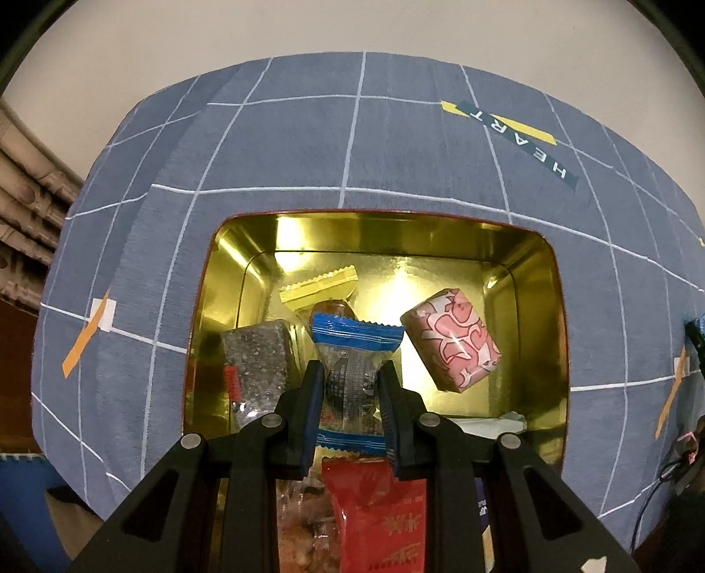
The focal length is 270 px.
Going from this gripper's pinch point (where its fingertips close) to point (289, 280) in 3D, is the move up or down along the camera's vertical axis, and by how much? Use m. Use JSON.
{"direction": "up", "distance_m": 0.046}

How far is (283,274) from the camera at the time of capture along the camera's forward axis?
0.539ft

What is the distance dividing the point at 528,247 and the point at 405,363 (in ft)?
0.31

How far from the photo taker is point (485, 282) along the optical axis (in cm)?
15.8

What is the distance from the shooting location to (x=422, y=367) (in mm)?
148

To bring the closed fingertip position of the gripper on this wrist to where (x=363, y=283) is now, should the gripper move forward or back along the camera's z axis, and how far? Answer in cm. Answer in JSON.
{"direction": "forward", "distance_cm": 3.0}

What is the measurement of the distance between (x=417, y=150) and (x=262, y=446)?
21.8 centimetres

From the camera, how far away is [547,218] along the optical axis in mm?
170

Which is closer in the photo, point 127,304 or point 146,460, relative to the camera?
point 146,460

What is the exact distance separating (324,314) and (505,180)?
18.1 cm

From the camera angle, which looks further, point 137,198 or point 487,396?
point 137,198

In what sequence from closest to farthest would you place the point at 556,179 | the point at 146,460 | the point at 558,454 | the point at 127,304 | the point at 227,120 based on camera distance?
the point at 558,454 < the point at 146,460 < the point at 127,304 < the point at 556,179 < the point at 227,120

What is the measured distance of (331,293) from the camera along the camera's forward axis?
14.1 centimetres

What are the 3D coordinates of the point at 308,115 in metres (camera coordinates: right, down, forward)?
(-0.040, -0.170, 0.207)

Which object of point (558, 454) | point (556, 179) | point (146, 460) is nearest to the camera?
point (558, 454)

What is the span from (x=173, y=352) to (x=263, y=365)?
8.6 cm

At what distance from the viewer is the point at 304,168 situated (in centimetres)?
18.9

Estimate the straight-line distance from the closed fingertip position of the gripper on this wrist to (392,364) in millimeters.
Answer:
26

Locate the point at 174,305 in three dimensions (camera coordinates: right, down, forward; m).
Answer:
(-0.126, 0.004, 0.164)

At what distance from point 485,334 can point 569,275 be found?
0.356 ft

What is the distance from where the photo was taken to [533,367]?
125 mm

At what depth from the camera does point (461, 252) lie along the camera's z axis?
0.15 m

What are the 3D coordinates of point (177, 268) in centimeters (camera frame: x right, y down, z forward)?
(-12.9, -2.3, 17.1)

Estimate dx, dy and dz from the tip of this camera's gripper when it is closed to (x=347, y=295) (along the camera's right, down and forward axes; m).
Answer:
(-0.002, -0.037, 0.014)

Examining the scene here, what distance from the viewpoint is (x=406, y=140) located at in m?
0.19

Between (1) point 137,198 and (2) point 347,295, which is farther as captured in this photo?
(1) point 137,198

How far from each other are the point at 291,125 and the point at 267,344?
19.5cm
